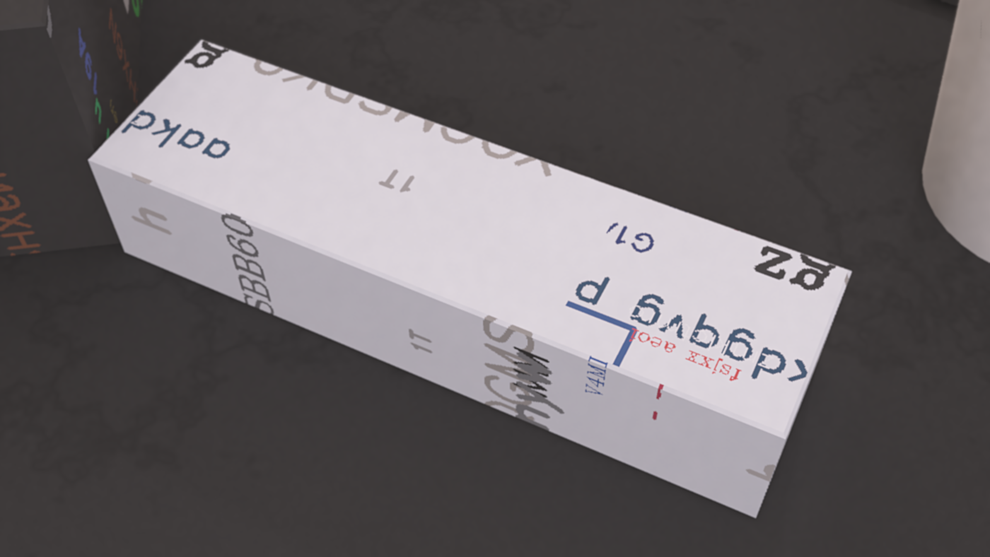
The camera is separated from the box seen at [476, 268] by 271 millimeters.
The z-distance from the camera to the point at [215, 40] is 372 millimeters.
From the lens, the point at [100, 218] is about 314 millimeters away.
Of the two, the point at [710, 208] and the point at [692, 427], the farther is the point at [710, 208].
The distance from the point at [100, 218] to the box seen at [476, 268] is 109 millimeters.
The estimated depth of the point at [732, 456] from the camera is 259 millimeters.
